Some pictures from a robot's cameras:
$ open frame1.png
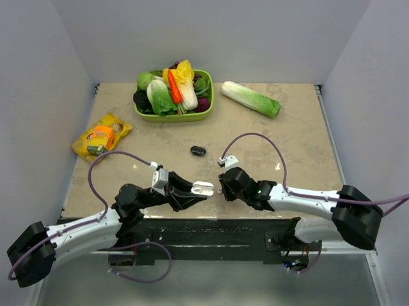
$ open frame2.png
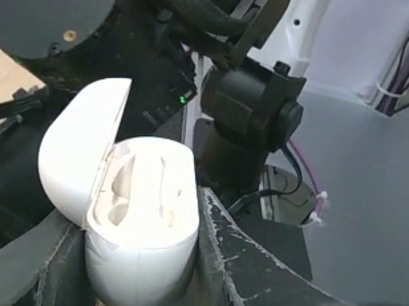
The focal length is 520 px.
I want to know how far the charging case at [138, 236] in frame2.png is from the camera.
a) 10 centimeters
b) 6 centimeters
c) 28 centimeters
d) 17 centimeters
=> a) 10 centimeters
